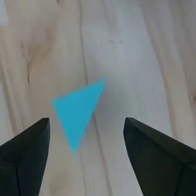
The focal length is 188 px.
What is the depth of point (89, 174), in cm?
16.6
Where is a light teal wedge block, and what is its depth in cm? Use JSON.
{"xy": [78, 113], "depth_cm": 16.4}
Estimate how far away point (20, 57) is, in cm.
16.5
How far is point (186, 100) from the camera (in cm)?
15.9
